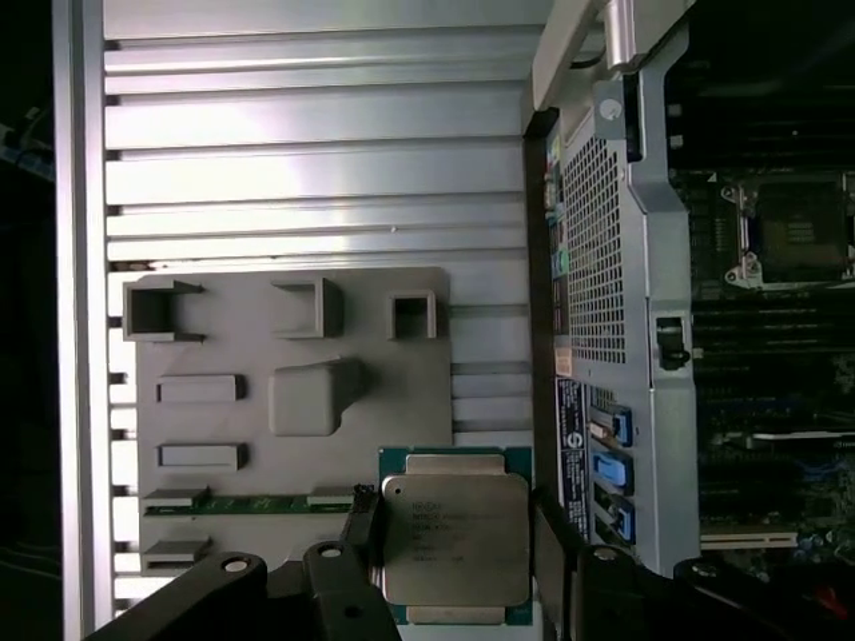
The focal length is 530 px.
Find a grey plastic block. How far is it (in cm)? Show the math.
Location: (310, 397)
Edges: (317, 363), (317, 436)
Span in the image = 436 - 363 = 73 px
Actual span ~ 3.0 cm
Distance = focal length * actual span / span in the image = 530 * 3.0 / 73 = 21.8 cm
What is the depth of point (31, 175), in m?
1.20
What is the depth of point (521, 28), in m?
0.37
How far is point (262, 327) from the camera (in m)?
0.36
